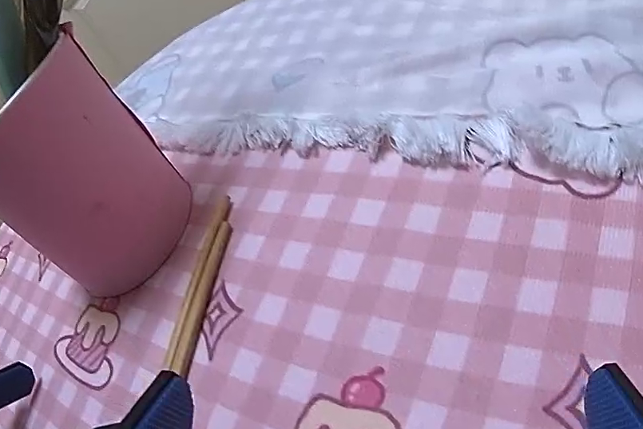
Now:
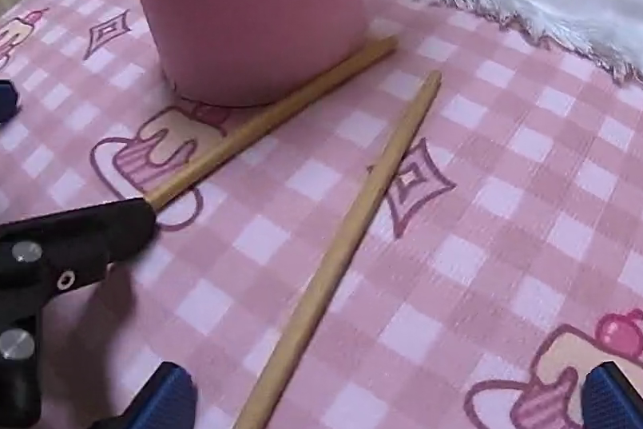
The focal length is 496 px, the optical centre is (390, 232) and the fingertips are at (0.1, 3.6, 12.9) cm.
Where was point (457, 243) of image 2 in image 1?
[244, 354]
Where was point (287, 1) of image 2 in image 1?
[108, 225]
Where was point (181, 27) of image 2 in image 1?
[68, 262]
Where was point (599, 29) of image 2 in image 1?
[347, 119]
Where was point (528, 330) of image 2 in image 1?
[291, 404]
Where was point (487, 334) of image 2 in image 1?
[265, 413]
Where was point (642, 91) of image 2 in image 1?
[397, 155]
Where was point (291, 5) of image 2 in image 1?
[111, 226]
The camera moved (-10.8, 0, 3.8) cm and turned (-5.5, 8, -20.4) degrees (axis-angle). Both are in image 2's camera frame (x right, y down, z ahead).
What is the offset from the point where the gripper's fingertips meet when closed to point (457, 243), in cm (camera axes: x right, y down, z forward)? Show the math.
Match in image 1: (244, 354)
Lens distortion: small
Corrected for the turn = (244, 354) rotated by (5.5, -8, 20.4) degrees = (142, 238)
Shift in x = 142 - 457 = -315 px
Pixels from centre = 142 - 390 = -248 px
Depth = (focal length * move right - pixels from centre * move ahead) / shift = (496 * (-10.8) - (-248) * 3.8) / (-315) = (-5356.8 - (-942.4)) / (-315) = -4414.4 / (-315) = 14.0 cm
Right of the camera = (x - centre x) * depth / focal length = (457 - 390) * 14.0 / 496 = 1.9 cm
Down from the camera = (y - centre y) * depth / focal length = (243 - 232) * 14.0 / 496 = 0.3 cm
Offset = (right, down, depth) - fingertips = (1.9, 0.3, 14.0) - (0.1, 3.6, 12.9) = (1.8, -3.3, 1.1) cm
Between the fingers? no
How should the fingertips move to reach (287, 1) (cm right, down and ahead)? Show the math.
Match in image 1: (108, 225)
Lens distortion: too large to triangulate
Estimated depth: about 13.1 cm
Right of the camera: about -3.0 cm
Down from the camera: about -6.7 cm
Offset = (right, down, depth) - fingertips = (-3.0, -6.7, 13.1) - (0.1, 3.6, 12.9) = (-3.1, -10.3, 0.2) cm
Between the fingers? no
